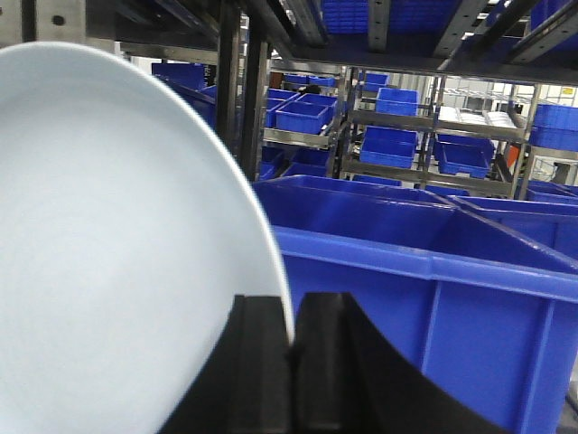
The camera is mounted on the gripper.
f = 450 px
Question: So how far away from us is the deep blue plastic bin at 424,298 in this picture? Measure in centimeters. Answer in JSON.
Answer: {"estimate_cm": 28.7}

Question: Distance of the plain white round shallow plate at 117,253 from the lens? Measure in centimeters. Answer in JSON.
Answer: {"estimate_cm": 15.0}

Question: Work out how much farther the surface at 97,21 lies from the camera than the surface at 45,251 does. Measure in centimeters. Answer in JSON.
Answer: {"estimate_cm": 27.2}

